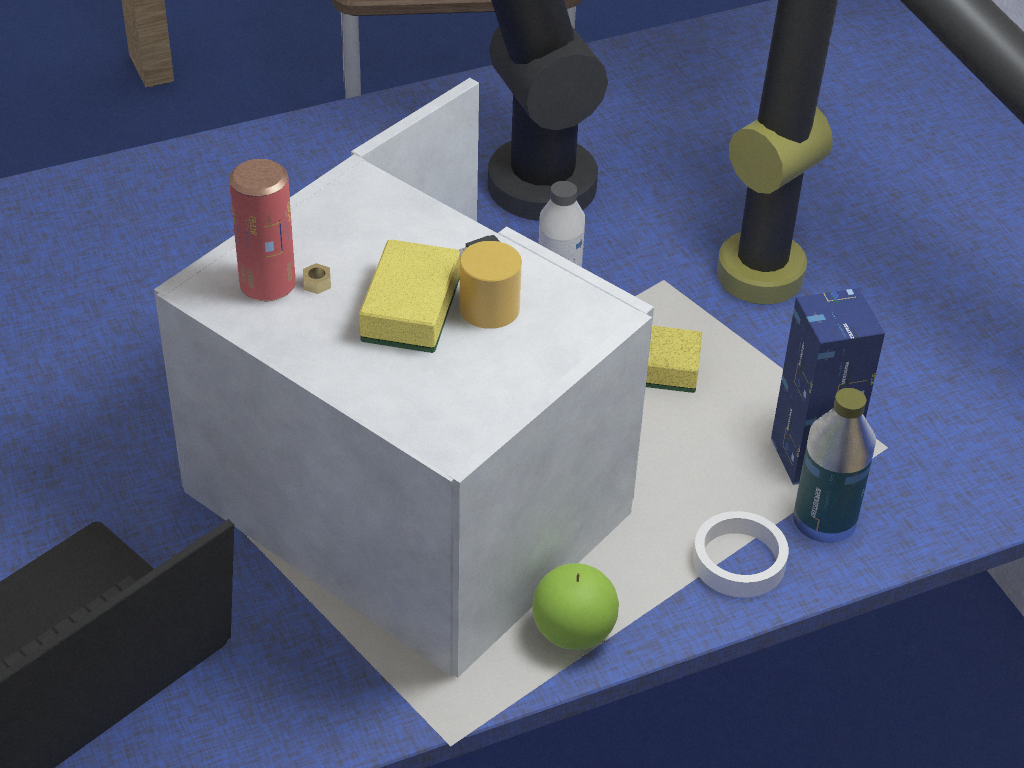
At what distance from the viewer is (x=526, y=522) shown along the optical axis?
1.754 meters

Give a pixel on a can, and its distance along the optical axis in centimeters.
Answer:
(263, 229), 169.7 centimeters

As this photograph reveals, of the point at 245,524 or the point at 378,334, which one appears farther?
the point at 245,524

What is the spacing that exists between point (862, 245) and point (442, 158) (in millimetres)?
560

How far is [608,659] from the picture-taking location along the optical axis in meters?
1.818

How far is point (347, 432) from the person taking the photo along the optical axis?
65.89 inches

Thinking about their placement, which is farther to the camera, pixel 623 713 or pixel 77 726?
pixel 623 713

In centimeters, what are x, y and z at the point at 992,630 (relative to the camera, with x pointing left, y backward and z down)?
(-73.1, -284.5, 37.5)

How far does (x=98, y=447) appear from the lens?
2.002m

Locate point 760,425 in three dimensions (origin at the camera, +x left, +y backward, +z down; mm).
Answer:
(-273, -2051, 46)

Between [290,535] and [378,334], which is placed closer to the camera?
[378,334]

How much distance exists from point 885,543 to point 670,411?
28.2cm

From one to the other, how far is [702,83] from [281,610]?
103.1 cm

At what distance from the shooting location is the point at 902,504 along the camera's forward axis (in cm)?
197.4

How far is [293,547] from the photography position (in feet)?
6.120

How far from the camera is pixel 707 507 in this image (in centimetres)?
196.3

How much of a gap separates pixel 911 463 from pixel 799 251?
0.324 meters

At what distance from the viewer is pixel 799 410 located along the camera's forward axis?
193.3 cm
